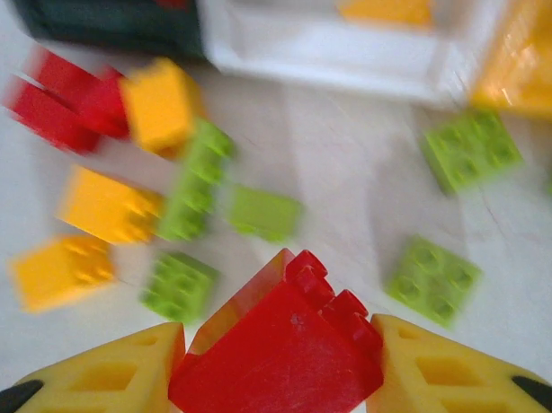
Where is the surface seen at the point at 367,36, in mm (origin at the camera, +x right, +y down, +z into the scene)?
(39, -73, 151)

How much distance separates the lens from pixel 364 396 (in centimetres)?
7.7

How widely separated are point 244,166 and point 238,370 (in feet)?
0.46

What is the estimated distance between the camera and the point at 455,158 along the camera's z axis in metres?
0.16

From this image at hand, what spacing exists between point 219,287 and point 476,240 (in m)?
0.14

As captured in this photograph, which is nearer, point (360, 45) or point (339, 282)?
point (360, 45)

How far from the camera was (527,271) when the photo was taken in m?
0.17

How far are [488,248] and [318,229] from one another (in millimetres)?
84

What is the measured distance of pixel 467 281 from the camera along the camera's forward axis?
6.23 inches

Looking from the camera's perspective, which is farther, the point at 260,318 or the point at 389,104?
the point at 389,104

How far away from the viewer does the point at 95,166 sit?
224mm

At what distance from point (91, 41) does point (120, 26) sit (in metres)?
0.03

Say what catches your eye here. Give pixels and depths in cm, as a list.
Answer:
- red brick (280, 350): 7.8 cm

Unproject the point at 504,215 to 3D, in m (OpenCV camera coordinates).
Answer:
(0.112, 0.004, 0.175)

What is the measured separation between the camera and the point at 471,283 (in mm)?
157

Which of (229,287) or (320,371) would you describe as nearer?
(320,371)

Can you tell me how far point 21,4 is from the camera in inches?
7.46

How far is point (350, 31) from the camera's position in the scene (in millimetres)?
152
